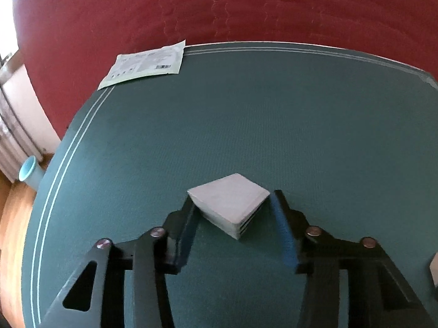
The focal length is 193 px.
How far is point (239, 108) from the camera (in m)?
0.192
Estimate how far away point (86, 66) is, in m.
0.326
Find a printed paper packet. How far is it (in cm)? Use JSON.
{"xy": [144, 67], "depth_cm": 25.6}
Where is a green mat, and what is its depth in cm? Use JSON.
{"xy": [267, 119], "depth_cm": 18.0}
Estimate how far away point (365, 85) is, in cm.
22.5
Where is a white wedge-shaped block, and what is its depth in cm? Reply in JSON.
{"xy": [230, 205], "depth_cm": 10.2}
